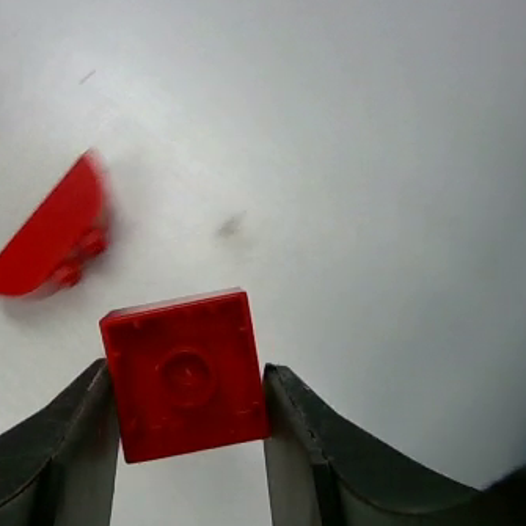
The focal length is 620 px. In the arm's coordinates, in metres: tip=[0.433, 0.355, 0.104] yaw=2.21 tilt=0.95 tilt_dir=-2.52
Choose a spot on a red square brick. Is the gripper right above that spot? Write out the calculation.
Red square brick: at (184, 372)
Spot straight below the gripper: (190, 376)
Error right in the picture ≈ -0.002 m
Error up in the picture ≈ 0.001 m
Picture right, in the arm's axes = (cos(yaw), sin(yaw)) = (cos(2.21), sin(2.21)) = (-0.597, 0.803)
Picture up, in the arm's axes = (-sin(yaw), cos(yaw)) = (-0.803, -0.597)
Move = error right · picture right + error up · picture up = -0.002 · (-0.597, 0.803) + 0.001 · (-0.803, -0.597) = (0.000, -0.002) m
Target = tip + move = (0.433, 0.355) + (0.000, -0.002) = (0.433, 0.353) m
Distance to move = √(0.000² + (-0.002)²) = 0.002 m
Lined up (within 0.02 m)? 0.002 < 0.02, so yes
